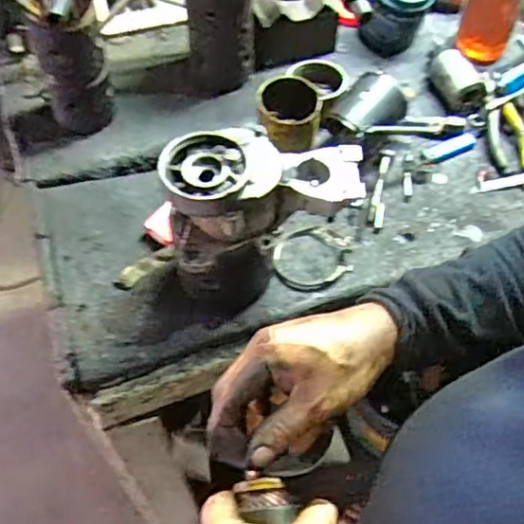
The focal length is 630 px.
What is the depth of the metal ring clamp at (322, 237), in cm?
78.6
